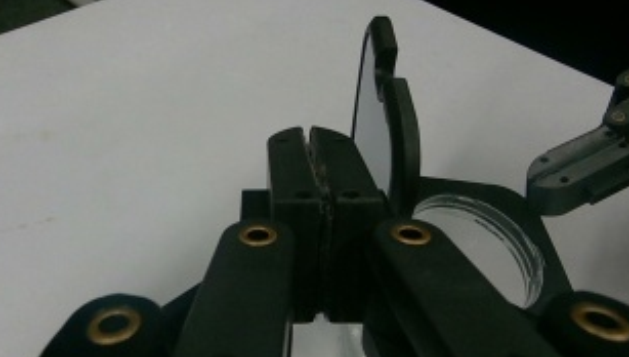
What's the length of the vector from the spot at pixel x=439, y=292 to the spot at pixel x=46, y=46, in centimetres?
roughly 38.3 cm
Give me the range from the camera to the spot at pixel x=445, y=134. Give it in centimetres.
roughly 37.5 cm
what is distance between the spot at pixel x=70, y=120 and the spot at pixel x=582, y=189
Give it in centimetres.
roughly 30.1 cm
